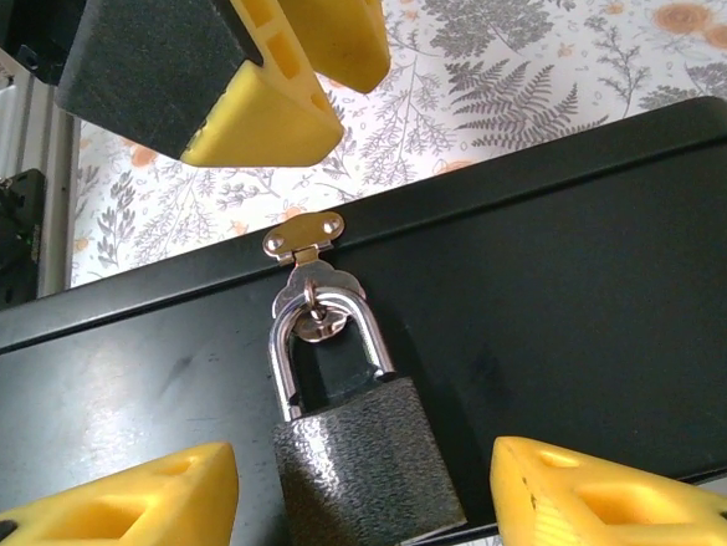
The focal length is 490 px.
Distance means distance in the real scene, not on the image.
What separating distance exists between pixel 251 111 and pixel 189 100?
0.014 meters

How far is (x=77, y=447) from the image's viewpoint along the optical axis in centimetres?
11.6

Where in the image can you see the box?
(604, 253)

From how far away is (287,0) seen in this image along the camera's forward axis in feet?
0.552

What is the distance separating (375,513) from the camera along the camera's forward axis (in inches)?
3.32

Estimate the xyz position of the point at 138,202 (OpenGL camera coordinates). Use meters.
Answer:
(-0.200, 0.063, -0.428)

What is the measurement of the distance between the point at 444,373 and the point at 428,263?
2.8 cm

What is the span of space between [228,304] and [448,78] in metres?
0.361

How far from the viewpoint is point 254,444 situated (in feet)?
0.356

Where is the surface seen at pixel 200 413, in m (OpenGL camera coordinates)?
(-0.039, -0.033, -0.114)

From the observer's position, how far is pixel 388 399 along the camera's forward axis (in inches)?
3.65

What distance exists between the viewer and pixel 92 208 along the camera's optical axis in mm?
439

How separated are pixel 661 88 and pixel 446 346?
0.360 m

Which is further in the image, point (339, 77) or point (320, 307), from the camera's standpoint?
point (339, 77)

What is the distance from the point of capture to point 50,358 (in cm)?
12.8

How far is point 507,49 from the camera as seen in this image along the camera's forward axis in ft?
1.395

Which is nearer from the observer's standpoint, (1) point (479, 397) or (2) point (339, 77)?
(1) point (479, 397)

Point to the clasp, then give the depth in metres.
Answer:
(303, 236), 0.128 metres

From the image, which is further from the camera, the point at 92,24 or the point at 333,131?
the point at 333,131
